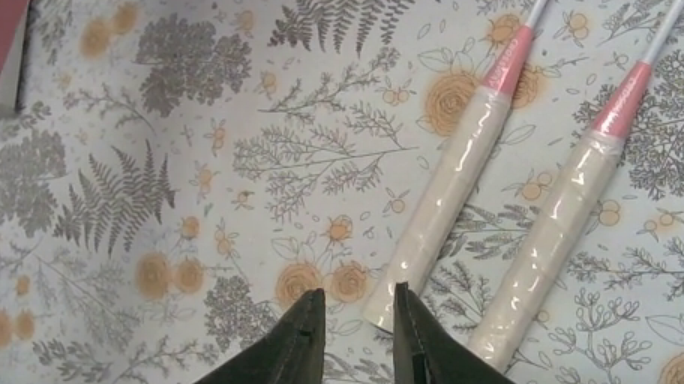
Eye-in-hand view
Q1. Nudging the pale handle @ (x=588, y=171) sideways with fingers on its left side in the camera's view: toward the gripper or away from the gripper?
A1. Away from the gripper

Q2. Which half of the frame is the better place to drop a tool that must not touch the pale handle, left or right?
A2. Left

